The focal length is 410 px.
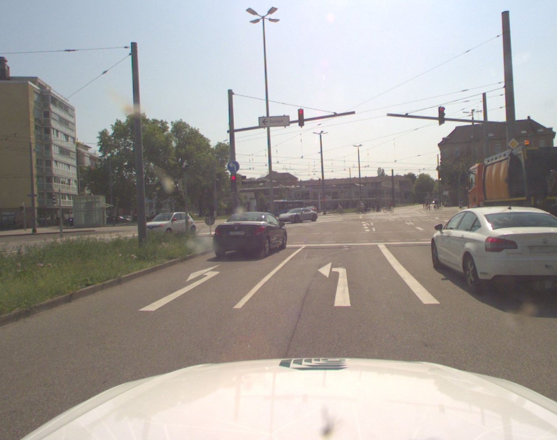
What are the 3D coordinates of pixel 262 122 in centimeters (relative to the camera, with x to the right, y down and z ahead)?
(-70, -468, 1961)

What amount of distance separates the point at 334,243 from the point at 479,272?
33.2ft

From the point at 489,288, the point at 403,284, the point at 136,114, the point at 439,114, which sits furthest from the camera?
the point at 439,114

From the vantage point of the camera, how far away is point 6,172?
65279 mm

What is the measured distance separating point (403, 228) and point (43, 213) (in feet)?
212

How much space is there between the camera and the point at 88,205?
5625cm

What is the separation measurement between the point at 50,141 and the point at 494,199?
74.2 m

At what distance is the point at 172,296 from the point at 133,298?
0.63m

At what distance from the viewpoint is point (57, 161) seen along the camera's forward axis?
72.6 m

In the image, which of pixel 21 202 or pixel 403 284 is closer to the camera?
pixel 403 284

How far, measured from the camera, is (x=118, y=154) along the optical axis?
75.1 m

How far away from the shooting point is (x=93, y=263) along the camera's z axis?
28.6 ft

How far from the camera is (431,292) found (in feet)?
22.3

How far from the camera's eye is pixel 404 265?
1010cm

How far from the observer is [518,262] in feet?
19.4

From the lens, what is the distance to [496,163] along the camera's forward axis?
12.5 m

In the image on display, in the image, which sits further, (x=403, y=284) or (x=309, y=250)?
(x=309, y=250)

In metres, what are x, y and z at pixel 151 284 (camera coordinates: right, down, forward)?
(-2.58, 1.29, 8.60)

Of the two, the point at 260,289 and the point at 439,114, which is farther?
the point at 439,114

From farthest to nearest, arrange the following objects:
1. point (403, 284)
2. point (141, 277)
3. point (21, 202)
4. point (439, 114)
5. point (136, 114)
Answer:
1. point (21, 202)
2. point (439, 114)
3. point (136, 114)
4. point (141, 277)
5. point (403, 284)

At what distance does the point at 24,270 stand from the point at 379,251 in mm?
9668

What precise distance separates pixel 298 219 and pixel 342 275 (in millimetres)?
29715

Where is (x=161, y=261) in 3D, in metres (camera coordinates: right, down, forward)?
(-3.05, 1.09, 11.06)
